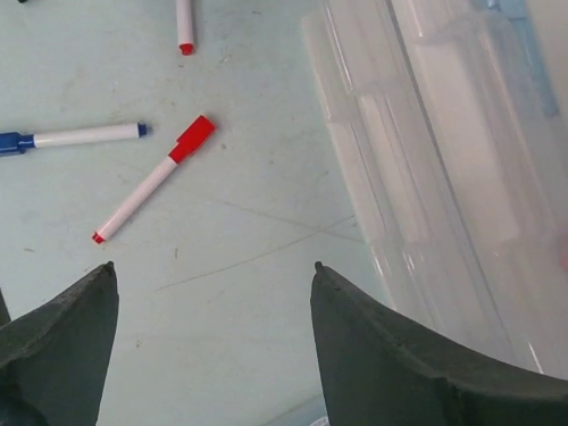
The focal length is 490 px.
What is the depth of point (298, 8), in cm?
32.9
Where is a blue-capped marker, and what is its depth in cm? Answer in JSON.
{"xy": [2, 144], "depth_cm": 30.8}
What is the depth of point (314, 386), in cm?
31.8
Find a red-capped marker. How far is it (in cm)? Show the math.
Position in the image: (199, 131)
Edge pixels: (94, 239), (209, 121)
Size in pixels = √((209 − 94)² + (239 − 121)²) = 165 px
Actual size ≈ 10.4 cm
Distance = focal length × actual size ÷ size in pixels = 490 × 10.4 ÷ 165 = 30.9 cm
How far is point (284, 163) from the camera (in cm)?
32.3
